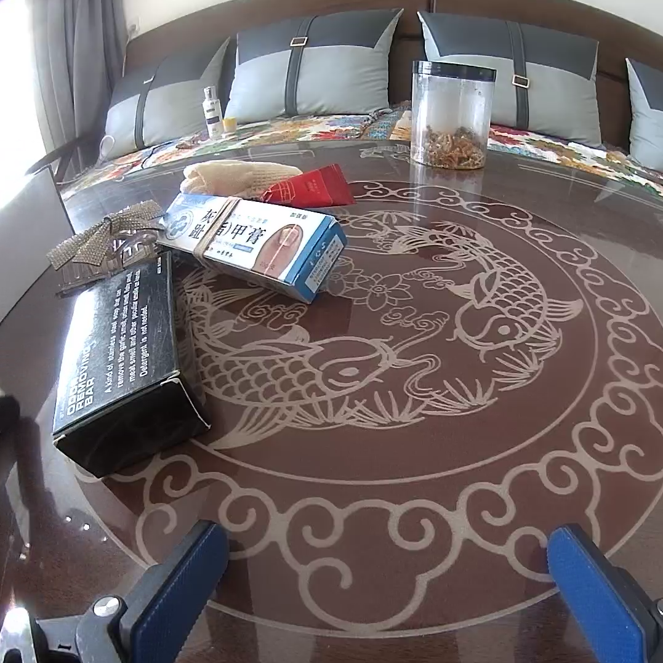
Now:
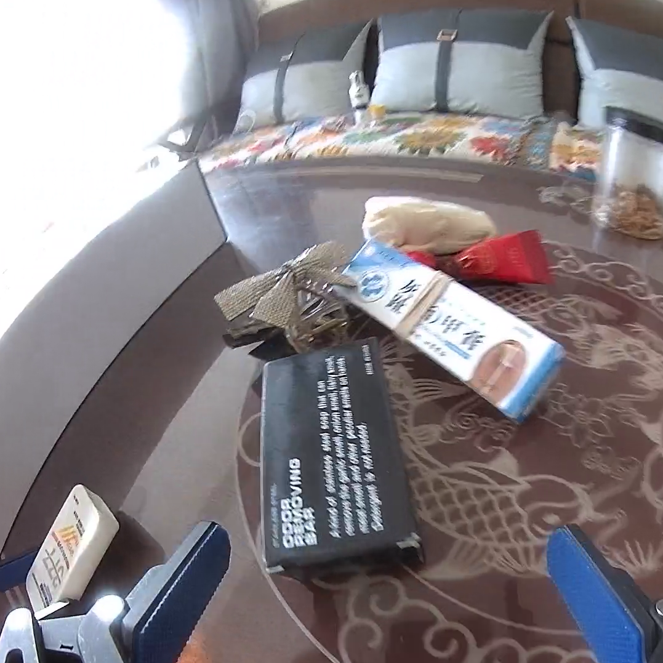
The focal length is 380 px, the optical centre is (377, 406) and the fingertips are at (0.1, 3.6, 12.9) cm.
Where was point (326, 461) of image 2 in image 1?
[112, 340]
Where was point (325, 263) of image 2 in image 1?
[141, 215]
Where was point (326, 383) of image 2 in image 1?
[123, 289]
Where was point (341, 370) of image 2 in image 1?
[136, 278]
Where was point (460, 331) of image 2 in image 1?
[246, 233]
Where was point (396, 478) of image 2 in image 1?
[164, 333]
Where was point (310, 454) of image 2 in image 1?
[100, 339]
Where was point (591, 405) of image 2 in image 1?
[390, 279]
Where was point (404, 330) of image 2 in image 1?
[201, 249]
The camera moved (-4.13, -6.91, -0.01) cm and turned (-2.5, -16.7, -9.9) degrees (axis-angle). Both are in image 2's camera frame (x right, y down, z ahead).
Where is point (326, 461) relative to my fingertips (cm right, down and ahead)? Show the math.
Match in image 1: (112, 340)
Lens distortion: too large to triangulate
Estimated depth: about 14.7 cm
Right of the camera = (x - centre x) * depth / focal length = (326 - 377) * 14.7 / 380 = -2.0 cm
Down from the camera = (y - centre y) * depth / focal length = (461 - 406) * 14.7 / 380 = 2.1 cm
Offset = (right, down, depth) - fingertips = (-2.0, 2.1, 14.7) - (0.1, 3.6, 12.9) = (-2.1, -1.5, 1.8) cm
Would closing now pinch that exact spot? no
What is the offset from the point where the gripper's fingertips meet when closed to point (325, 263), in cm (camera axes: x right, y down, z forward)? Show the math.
Match in image 1: (141, 215)
Lens distortion: too large to triangulate
Estimated depth: about 22.5 cm
Right of the camera: about -3.3 cm
Down from the camera: about -8.9 cm
Offset = (right, down, depth) - fingertips = (-3.3, -8.9, 22.5) - (0.1, 3.6, 12.9) = (-3.4, -12.5, 9.6) cm
Would closing now pinch that exact spot? no
